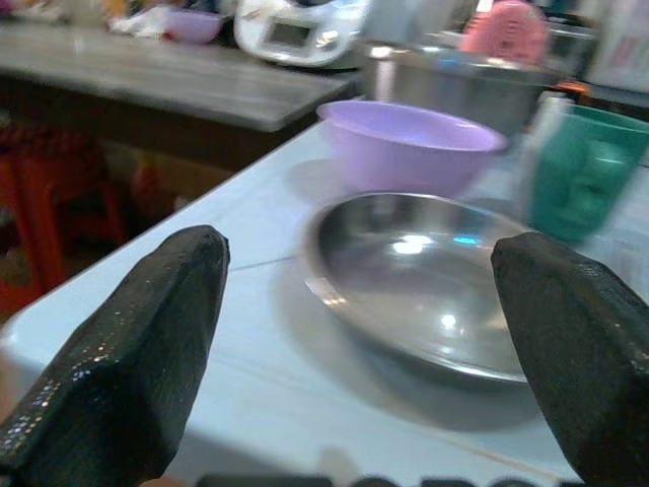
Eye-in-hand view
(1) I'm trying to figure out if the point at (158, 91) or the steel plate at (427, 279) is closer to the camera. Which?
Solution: The steel plate at (427, 279), by the look of it.
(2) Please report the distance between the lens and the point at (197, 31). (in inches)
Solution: The camera is 38.9 in from the point at (197, 31).
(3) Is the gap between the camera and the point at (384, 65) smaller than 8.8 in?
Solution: No
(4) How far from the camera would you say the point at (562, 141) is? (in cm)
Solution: The camera is 29.3 cm from the point at (562, 141).
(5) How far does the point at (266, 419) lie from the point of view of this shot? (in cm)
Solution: Somewhere near 15.0 cm.
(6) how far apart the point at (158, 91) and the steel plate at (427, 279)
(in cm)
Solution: I get 48.5 cm.
